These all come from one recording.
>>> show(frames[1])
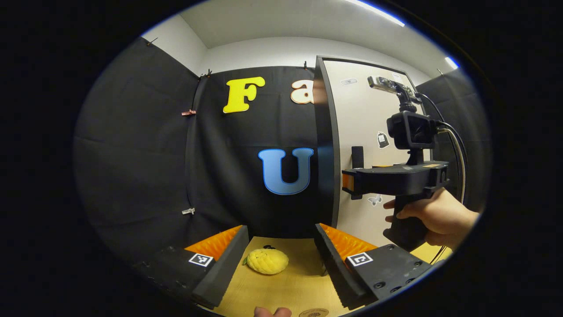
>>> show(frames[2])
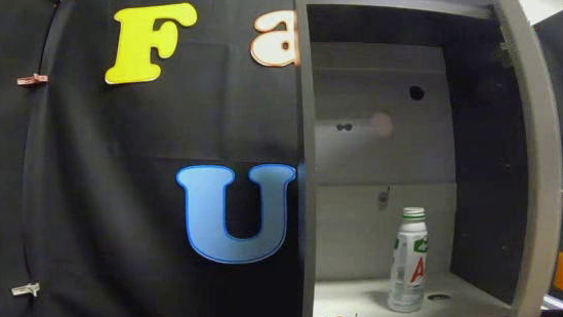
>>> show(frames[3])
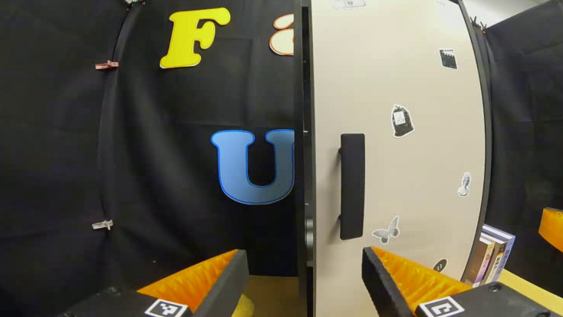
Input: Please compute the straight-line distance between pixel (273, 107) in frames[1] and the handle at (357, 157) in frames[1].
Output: 644 mm
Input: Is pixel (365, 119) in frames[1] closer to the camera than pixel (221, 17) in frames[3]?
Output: Yes
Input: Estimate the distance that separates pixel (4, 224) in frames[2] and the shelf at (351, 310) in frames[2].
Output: 887 mm
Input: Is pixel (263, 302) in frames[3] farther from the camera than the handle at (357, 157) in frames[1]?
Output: Yes
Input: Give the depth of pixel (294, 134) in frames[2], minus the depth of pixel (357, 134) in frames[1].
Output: 557 mm
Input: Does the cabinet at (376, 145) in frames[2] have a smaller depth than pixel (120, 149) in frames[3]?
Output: Yes
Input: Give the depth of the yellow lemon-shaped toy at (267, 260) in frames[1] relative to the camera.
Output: 439 mm
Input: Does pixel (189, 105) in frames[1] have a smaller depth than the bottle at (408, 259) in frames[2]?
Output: No
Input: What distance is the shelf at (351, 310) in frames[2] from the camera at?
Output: 508 mm
